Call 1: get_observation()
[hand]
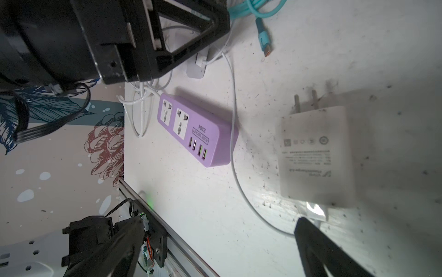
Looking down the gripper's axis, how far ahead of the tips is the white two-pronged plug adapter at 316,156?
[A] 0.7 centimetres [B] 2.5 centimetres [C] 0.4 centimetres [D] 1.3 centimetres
B
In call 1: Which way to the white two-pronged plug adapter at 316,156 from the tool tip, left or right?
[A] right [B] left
A
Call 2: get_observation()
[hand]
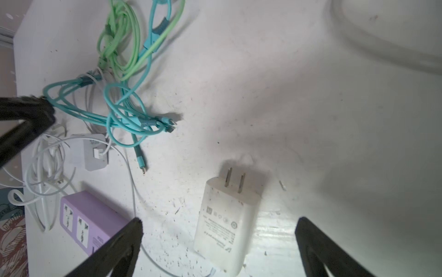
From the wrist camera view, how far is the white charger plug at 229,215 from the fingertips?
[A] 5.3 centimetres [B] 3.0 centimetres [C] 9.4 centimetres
B
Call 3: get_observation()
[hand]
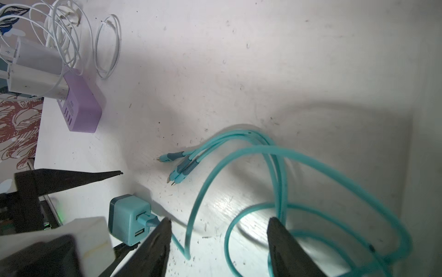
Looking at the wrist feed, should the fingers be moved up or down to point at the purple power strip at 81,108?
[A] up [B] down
A
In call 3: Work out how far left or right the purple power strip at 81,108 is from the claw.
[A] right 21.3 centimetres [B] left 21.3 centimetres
B
